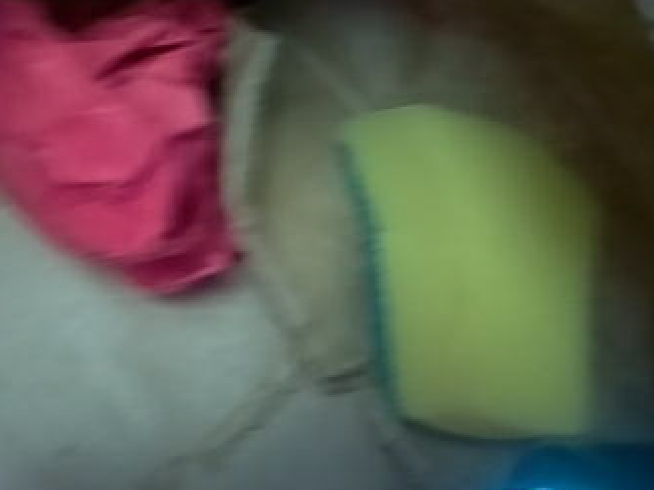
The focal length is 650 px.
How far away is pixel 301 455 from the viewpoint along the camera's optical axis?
0.418 feet

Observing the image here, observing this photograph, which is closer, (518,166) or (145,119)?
(145,119)

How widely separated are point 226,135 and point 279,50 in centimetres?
4.1

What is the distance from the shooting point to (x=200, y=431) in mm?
124

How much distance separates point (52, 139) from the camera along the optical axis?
0.09 m

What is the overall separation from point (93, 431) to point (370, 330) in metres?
0.06

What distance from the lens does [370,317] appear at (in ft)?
0.43

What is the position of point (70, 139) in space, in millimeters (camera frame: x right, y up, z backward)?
(-35, 15, -88)

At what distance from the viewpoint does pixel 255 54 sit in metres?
0.11

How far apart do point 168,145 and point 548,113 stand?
0.271 feet

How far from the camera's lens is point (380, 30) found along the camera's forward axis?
143 mm

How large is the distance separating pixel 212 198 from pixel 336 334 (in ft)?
0.13

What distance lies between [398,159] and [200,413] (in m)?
0.06

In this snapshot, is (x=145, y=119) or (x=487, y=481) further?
(x=487, y=481)

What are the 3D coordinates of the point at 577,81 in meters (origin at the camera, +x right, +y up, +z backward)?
(0.049, 0.032, -0.136)

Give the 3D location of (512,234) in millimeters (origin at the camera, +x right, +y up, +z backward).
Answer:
(32, 2, -117)

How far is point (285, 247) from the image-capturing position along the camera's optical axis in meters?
0.13

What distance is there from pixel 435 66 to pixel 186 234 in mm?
71

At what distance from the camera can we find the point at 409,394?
0.12m

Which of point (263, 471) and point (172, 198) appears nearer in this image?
point (172, 198)

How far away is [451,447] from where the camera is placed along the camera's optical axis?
13.2 centimetres
